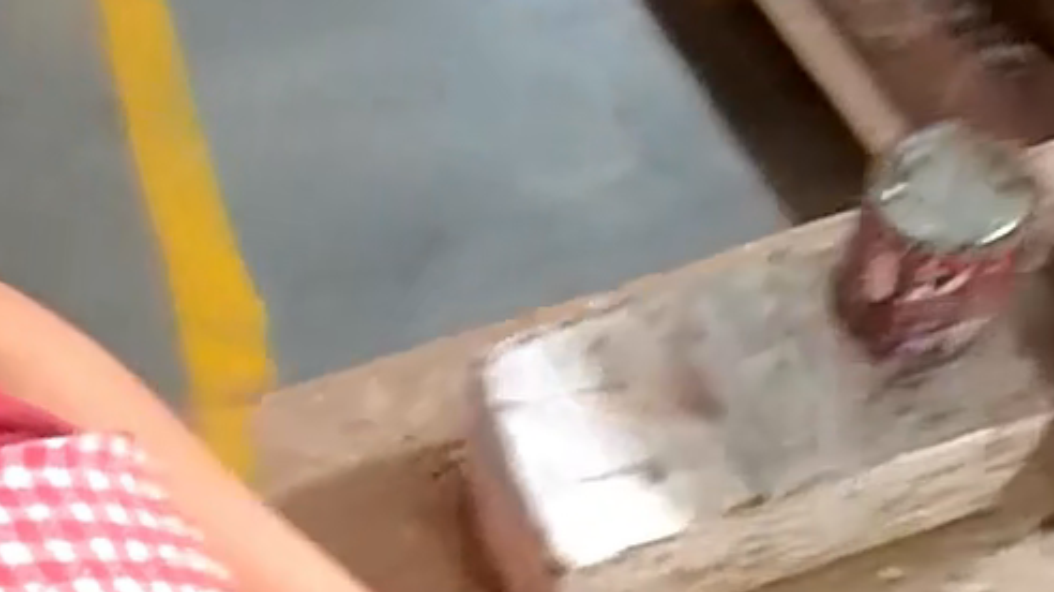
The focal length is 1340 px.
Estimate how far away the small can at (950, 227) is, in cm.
53.6
